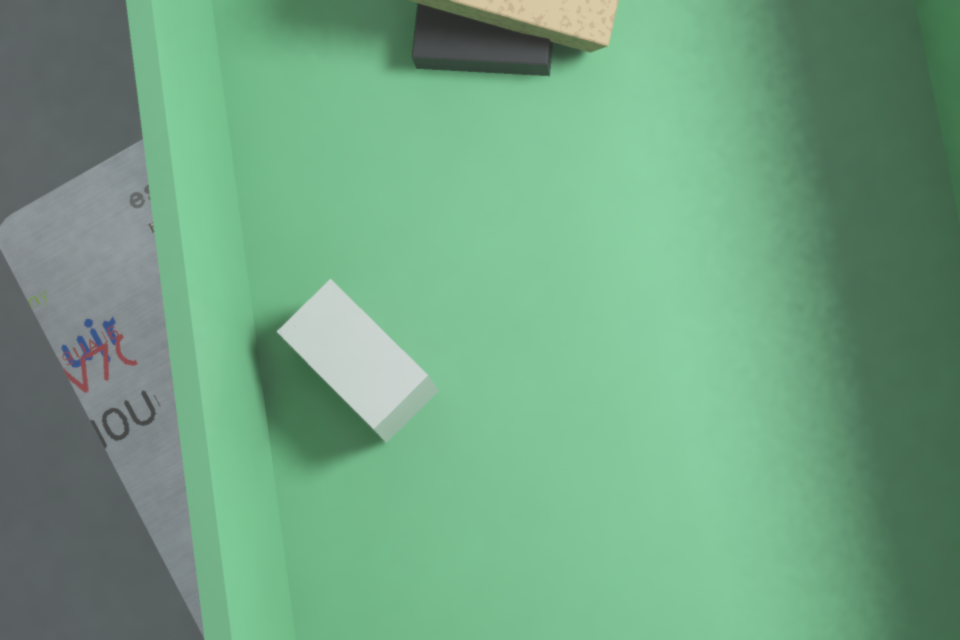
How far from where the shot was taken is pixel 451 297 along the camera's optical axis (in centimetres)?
127.8

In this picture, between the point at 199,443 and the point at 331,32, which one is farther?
the point at 331,32

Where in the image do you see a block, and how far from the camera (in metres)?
[358,360], 1.232 metres

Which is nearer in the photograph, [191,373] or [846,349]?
[191,373]

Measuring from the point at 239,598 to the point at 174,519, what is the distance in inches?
6.37

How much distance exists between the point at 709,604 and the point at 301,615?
0.211 m

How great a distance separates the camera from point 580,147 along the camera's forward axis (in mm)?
1288

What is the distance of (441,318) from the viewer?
1276 millimetres

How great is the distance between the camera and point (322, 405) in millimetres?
1273

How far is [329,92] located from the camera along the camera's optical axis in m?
1.310

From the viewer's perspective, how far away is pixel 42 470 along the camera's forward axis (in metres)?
1.286

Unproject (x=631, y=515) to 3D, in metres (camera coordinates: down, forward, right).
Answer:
(0.101, 1.243, 0.078)

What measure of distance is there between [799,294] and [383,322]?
0.220m

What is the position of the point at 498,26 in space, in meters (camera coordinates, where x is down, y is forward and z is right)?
(-0.157, 1.286, 0.010)

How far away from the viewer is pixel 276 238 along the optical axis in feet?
4.251

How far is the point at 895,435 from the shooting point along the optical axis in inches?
48.69

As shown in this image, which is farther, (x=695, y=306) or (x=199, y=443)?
(x=695, y=306)

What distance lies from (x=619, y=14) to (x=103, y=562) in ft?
1.320
